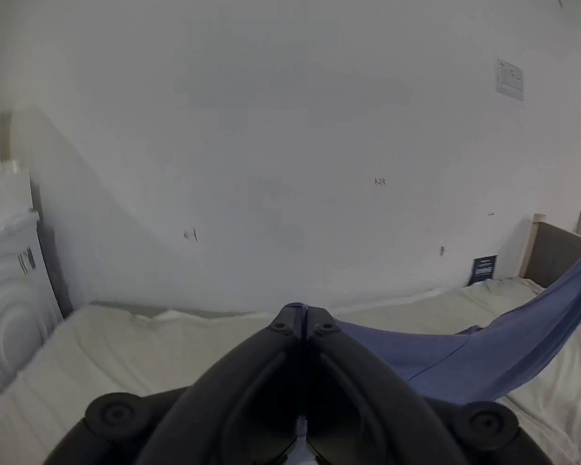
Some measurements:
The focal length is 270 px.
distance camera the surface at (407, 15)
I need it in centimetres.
67.1 cm

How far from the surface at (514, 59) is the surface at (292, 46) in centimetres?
107.1 cm

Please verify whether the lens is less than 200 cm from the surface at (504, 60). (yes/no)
yes

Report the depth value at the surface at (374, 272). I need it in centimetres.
98.6 cm

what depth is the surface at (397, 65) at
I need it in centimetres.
73.8 cm

